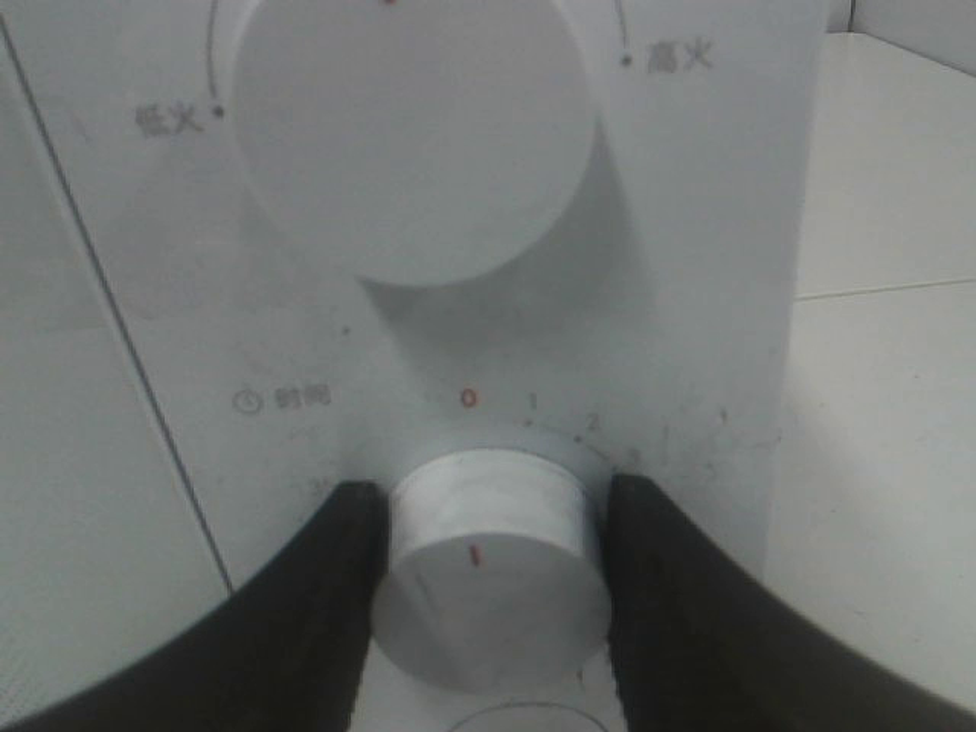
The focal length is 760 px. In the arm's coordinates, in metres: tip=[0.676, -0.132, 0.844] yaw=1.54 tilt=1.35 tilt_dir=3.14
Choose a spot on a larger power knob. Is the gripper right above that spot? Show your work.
Larger power knob: pixel (410, 139)
Spot straight below the gripper: (489, 534)
Error right in the picture ~ -0.004 m
Error up in the picture ~ -0.008 m, after correcting for the viewing angle (in raw pixels, the point is above the landing spot)
Picture right, in the arm's axes = (cos(yaw), sin(yaw)) = (cos(1.54), sin(1.54)) = (0.031, 1.000)
Picture up, in the arm's axes = (-sin(yaw), cos(yaw)) = (-1.000, 0.031)
Move = error right * picture right + error up * picture up = -0.004 * (0.031, 1.000) + (-0.008) * (-1.000, 0.031) = (0.008, -0.004) m
New position = tip + move = (0.676, -0.132) + (0.008, -0.004) = (0.684, -0.136) m
Length of the move = sqrt(0.008**2 + (-0.004)**2) = 0.009 m
Lined up (within 0.02 m)? 0.009 < 0.02, so yes
